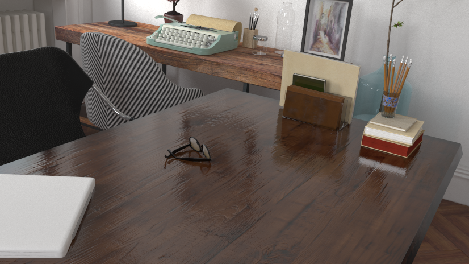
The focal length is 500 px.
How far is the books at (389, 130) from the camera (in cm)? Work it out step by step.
Opposite edges: (369, 121), (418, 134)
Actual size ≈ 17.8 cm
Apparent size = sqrt((418 - 369)^2 + (134 - 121)^2) = 51 px
Depth = focal length * actual size / apparent size = 500 * 17.8 / 51 = 174.5 cm
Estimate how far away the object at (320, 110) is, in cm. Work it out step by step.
Opposite edges: (283, 106), (347, 121)
Actual size ≈ 24.6 cm
Apparent size = sqrt((347 - 283)^2 + (121 - 106)^2) = 66 px
Depth = focal length * actual size / apparent size = 500 * 24.6 / 66 = 186.4 cm
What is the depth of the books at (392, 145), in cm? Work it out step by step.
Opposite edges: (361, 144), (421, 142)
Actual size ≈ 20.9 cm
Apparent size = sqrt((421 - 361)^2 + (144 - 142)^2) = 60 px
Depth = focal length * actual size / apparent size = 500 * 20.9 / 60 = 174.2 cm
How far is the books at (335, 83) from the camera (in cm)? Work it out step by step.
Opposite edges: (281, 77), (355, 95)
Actual size ≈ 29.0 cm
Apparent size = sqrt((355 - 281)^2 + (95 - 77)^2) = 76 px
Depth = focal length * actual size / apparent size = 500 * 29.0 / 76 = 190.8 cm
